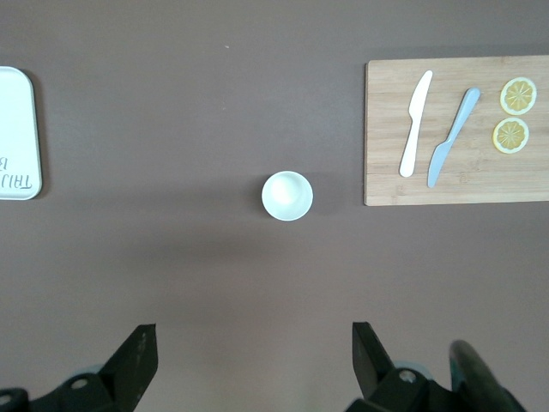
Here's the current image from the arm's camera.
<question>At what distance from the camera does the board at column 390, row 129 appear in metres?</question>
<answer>0.548 m</answer>
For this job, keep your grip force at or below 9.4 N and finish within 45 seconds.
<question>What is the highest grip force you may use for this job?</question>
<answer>The highest grip force I may use is 9.4 N.</answer>
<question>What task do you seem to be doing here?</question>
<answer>I seem to be getting ready to move or arrange kitchen items on a table, though the exact task isn't clear.</answer>
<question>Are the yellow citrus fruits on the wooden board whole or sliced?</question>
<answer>Sliced</answer>
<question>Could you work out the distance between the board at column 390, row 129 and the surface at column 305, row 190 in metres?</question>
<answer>0.178 m</answer>
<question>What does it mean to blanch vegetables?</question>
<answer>Boil briefly, then cool in ice water</answer>
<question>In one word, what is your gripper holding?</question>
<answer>Nothing</answer>
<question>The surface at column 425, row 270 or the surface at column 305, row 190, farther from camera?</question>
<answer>The surface at column 425, row 270</answer>
